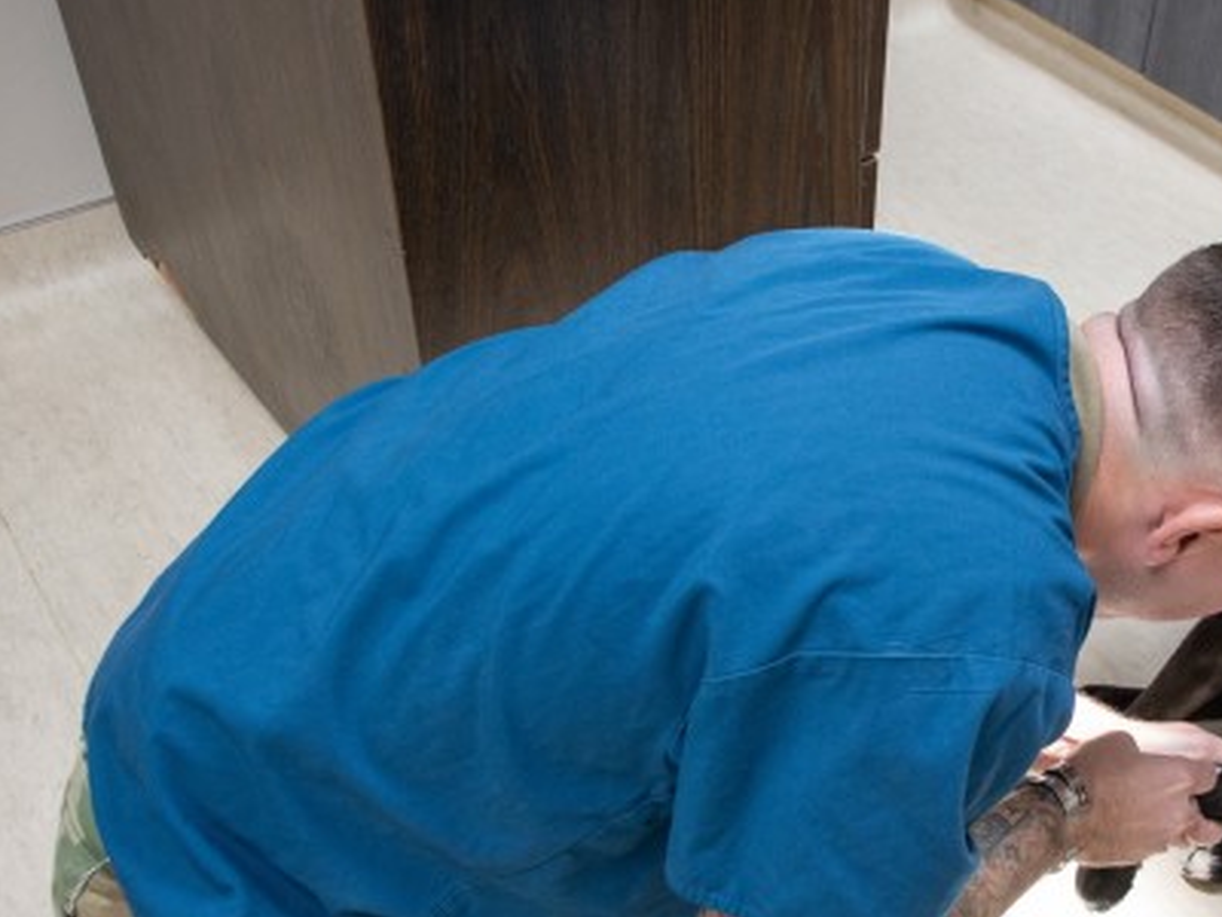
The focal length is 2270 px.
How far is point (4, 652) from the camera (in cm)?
185.4
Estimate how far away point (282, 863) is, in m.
1.267
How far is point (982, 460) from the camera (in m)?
1.162
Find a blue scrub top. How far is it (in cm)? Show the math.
Pixel: (609, 655)
Edges: (132, 903), (1067, 408)
Apparent span = sqrt((1067 - 132)^2 + (903 - 408)^2) = 1058 px
Physical span: about 55.4 cm
Distance from the camera = focal length * physical span / apparent span = 2270 * 55.4 / 1058 = 118.9 cm
